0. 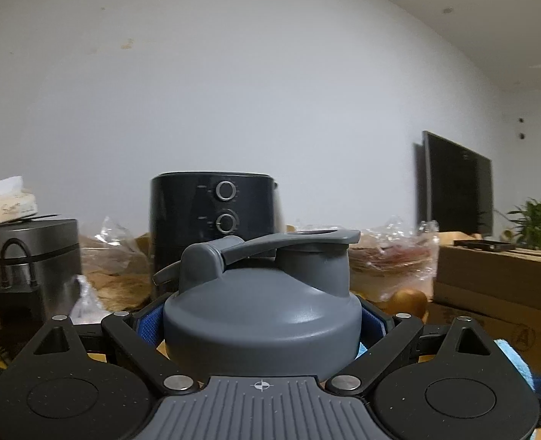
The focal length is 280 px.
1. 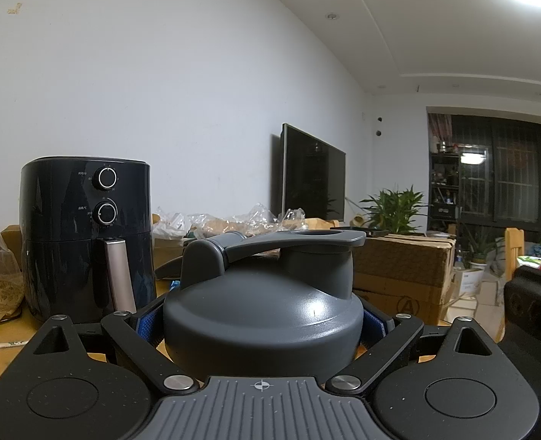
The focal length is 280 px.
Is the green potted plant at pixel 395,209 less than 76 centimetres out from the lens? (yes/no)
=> No
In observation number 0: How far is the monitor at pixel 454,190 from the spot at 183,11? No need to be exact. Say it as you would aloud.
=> One hundred sixty-five centimetres
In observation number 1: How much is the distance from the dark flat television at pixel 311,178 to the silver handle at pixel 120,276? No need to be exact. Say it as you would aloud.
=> One hundred fifty-five centimetres
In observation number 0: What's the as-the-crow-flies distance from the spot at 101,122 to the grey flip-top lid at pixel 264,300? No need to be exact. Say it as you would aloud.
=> Ninety-six centimetres
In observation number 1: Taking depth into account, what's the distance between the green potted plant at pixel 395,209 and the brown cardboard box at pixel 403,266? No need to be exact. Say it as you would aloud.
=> One hundred sixty centimetres
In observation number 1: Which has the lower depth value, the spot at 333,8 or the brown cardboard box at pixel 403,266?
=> The brown cardboard box at pixel 403,266
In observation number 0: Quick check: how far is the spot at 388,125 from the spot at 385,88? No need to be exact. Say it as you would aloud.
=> Twenty-one centimetres
